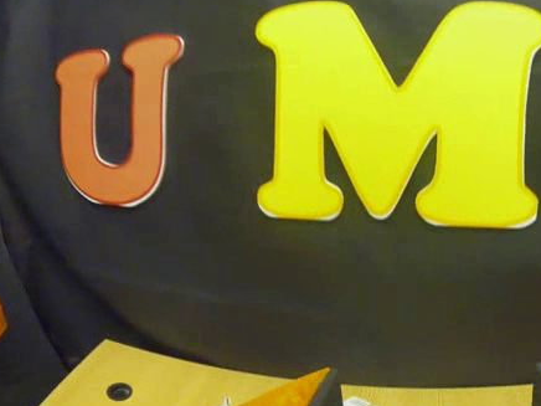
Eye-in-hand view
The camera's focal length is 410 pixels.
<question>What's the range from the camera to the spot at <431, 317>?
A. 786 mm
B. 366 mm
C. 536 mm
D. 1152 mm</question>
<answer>C. 536 mm</answer>
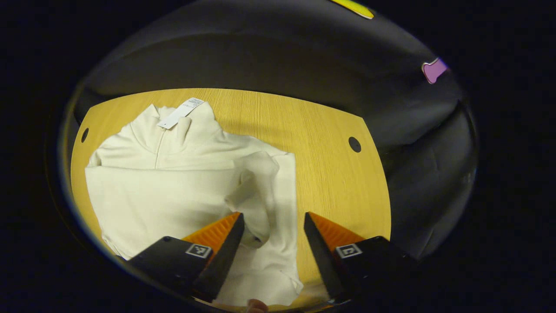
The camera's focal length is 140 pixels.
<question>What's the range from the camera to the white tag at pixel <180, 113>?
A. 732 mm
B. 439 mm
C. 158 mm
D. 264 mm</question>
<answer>D. 264 mm</answer>
